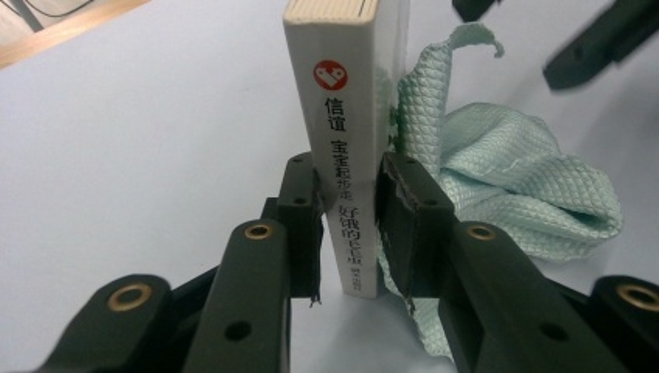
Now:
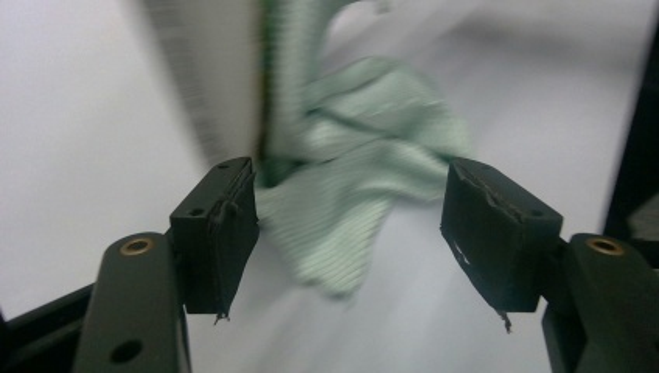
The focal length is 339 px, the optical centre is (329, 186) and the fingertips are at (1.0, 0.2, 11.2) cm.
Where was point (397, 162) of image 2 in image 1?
[519, 219]
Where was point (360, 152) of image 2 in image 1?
[481, 208]
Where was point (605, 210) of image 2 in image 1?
out of view
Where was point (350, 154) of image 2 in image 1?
[471, 212]
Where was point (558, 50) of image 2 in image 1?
out of view
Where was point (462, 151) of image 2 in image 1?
[606, 212]
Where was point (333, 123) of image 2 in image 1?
[454, 181]
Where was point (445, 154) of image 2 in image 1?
[581, 213]
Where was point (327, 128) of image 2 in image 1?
[452, 185]
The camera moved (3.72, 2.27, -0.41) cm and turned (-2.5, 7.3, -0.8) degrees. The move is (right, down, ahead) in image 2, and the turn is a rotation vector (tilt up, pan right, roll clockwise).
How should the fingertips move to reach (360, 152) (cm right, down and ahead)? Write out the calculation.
Match in image 1: (481, 208)
Lens distortion: small
Corrected for the turn = (481, 208) rotated by (2.5, -7.3, 0.8) degrees = (431, 194)
Shift in x = 431 - 360 = 71 px
Pixels from centre = 431 - 329 = 102 px
Depth = (focal length * move right - pixels from centre * move ahead) / shift = (339 * 3.72 - 102 * (-0.41)) / 71 = (1261.08 - (-41.82)) / 71 = 1302.9 / 71 = 18.4 cm
Right of the camera = (x - centre x) * depth / focal length = (360 - 329) * 18.4 / 339 = 1.7 cm
Down from the camera = (y - centre y) * depth / focal length = (152 - 186) * 18.4 / 339 = -1.8 cm
From the fingertips = (right, down, depth) - fingertips = (1.7, -1.8, 18.4) - (1.0, 0.2, 11.2) = (0.7, -2.0, 7.2) cm
If I closed now, would that point be between the fingertips? no
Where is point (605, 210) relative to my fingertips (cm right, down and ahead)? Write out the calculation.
Match in image 1: out of view, so can't triangulate
Estimated depth: about 18.2 cm
Right of the camera: about 15.0 cm
Down from the camera: about 1.3 cm
From the fingertips = (right, down, depth) - fingertips = (15.0, 1.3, 18.2) - (1.0, 0.2, 11.2) = (14.0, 1.1, 7.0) cm
If I closed now, would that point be between the fingertips? no
